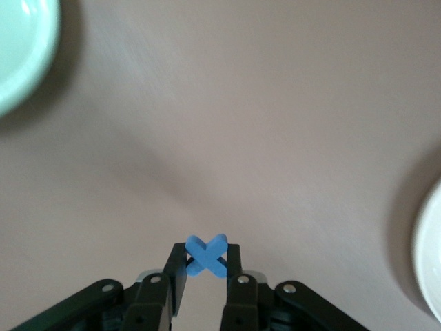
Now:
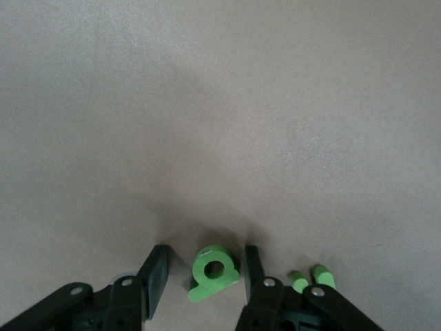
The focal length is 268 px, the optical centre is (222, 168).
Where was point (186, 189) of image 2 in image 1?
out of view
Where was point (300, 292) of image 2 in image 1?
on the gripper
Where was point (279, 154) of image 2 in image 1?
out of view
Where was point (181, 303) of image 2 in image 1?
out of view
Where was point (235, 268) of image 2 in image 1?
moved
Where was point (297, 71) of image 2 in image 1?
out of view
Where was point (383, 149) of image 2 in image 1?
out of view
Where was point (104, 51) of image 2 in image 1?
out of view
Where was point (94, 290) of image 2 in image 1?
on the gripper
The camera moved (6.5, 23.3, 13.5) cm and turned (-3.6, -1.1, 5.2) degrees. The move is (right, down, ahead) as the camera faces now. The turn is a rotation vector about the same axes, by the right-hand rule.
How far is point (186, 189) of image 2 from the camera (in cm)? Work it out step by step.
Match in image 1: out of view, so can't triangulate
Depth by eye ≈ 14.9 cm
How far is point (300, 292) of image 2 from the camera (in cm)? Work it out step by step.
Match in image 1: it moves with the camera, so can't triangulate
Depth by eye ≈ 14.7 cm
